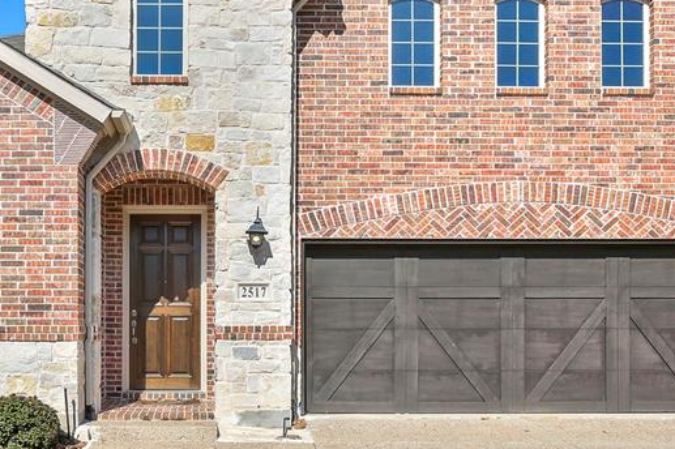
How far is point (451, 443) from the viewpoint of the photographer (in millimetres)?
10010

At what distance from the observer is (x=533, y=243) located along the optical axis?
11.6m

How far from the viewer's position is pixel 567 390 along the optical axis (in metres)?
11.9

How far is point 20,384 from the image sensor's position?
9.17 meters

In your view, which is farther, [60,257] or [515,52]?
[515,52]

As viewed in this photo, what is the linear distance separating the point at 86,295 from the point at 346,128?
3829 mm

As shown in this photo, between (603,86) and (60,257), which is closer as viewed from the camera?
(60,257)

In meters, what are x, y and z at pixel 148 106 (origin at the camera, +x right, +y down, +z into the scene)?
(-2.27, -1.41, 10.26)

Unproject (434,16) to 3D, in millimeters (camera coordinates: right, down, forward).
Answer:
(1249, -2719, 11464)

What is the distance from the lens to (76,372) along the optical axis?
9.32 m

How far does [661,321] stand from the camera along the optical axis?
1206cm

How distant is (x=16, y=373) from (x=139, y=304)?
2381 mm

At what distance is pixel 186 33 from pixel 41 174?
2.54m

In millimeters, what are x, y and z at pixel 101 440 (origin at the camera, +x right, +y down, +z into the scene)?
(-2501, 2282, 9224)

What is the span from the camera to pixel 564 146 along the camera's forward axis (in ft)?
38.0

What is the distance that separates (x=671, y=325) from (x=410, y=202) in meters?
3.80

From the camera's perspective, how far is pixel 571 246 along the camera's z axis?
11.7 meters

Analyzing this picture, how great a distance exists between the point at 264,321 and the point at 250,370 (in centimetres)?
59

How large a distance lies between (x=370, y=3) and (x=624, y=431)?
6.00 m

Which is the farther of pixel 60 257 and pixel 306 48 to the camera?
pixel 306 48

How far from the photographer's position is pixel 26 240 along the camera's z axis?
9.20m
